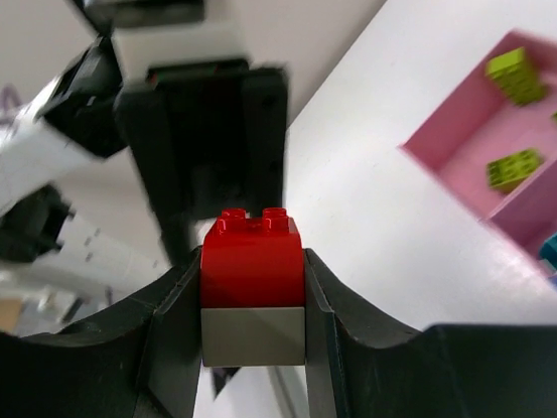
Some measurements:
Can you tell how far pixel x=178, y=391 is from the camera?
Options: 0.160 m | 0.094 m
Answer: 0.094 m
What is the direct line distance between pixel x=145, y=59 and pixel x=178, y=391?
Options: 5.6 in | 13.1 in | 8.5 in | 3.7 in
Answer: 5.6 in
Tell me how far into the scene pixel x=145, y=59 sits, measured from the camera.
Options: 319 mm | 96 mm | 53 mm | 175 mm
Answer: 175 mm
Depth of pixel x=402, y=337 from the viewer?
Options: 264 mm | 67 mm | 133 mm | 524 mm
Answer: 67 mm
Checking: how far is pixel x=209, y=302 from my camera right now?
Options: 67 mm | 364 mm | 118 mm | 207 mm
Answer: 118 mm
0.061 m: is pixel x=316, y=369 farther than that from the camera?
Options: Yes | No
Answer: Yes
